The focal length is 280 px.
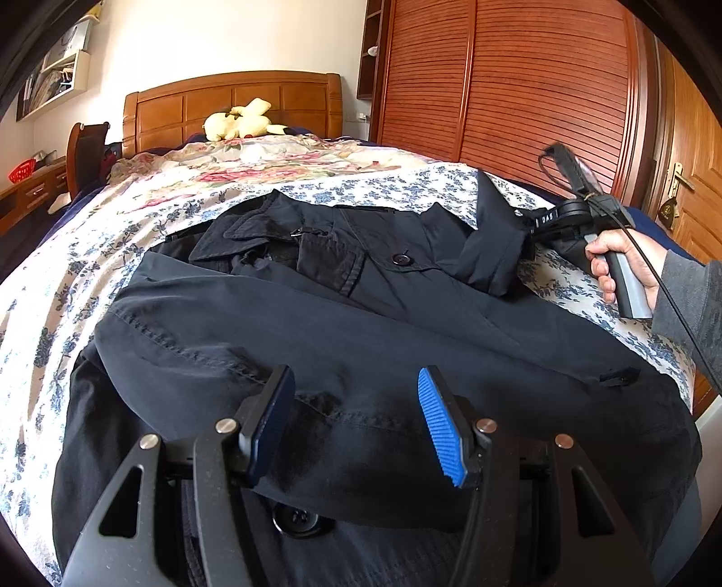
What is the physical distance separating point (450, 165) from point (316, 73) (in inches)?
54.63

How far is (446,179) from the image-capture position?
67.4 cm

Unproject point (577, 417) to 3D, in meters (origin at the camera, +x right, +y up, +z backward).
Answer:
(0.145, -0.078, -0.128)

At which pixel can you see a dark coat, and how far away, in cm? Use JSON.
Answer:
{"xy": [361, 325], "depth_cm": 20.0}

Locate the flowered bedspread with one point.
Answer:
(58, 289)

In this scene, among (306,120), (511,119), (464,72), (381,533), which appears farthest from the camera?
(306,120)

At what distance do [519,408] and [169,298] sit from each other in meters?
0.276

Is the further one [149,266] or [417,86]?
[417,86]

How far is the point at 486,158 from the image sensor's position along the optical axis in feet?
2.851

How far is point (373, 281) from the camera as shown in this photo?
0.926 ft

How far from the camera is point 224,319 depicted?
197 mm

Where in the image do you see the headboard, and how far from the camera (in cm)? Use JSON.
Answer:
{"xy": [232, 93], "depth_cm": 119.5}

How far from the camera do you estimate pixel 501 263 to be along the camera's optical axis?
0.788ft

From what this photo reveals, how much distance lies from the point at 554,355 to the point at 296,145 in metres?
1.383

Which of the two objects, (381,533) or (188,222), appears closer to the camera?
(381,533)

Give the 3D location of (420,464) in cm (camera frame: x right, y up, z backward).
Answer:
(3.1, -8.2, -11.9)

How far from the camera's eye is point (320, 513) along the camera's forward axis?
0.302ft

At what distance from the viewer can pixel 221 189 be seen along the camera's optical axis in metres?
0.510

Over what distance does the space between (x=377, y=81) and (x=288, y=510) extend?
1798 millimetres

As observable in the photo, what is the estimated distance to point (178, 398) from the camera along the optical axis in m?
0.123
